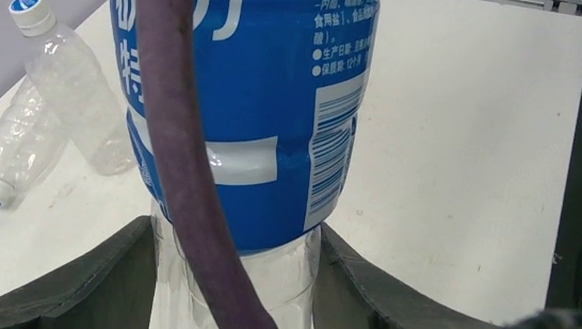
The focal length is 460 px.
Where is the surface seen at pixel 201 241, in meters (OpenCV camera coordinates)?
(-0.015, 0.013, 0.078)

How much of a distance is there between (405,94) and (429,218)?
6.95 inches

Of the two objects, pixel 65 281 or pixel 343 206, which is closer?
pixel 65 281

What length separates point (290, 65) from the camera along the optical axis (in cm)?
7.8

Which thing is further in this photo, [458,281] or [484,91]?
[484,91]

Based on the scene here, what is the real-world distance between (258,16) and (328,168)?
35mm

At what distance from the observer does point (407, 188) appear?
1.615ft

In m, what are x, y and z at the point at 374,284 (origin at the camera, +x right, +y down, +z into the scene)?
(0.016, 0.024, 0.093)

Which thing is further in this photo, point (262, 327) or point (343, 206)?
point (343, 206)

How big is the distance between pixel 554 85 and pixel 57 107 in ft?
1.833

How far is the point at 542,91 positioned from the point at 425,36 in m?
0.160

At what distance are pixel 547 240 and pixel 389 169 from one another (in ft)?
0.525

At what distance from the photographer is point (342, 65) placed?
3.28 inches

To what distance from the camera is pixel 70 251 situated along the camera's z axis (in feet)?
1.519

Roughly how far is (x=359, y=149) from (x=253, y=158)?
452 millimetres

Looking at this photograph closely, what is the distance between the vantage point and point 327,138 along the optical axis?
0.090 m

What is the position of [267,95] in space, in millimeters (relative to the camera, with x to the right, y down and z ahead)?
(-4, -12, 79)

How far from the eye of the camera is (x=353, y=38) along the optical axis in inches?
3.24

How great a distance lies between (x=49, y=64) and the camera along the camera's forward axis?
15.76 inches

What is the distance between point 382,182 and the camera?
0.499 meters

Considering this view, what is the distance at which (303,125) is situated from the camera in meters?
0.085

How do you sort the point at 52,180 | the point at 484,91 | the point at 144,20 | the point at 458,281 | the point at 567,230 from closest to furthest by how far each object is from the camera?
the point at 144,20 < the point at 458,281 < the point at 567,230 < the point at 52,180 < the point at 484,91

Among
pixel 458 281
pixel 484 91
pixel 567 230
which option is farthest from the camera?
pixel 484 91
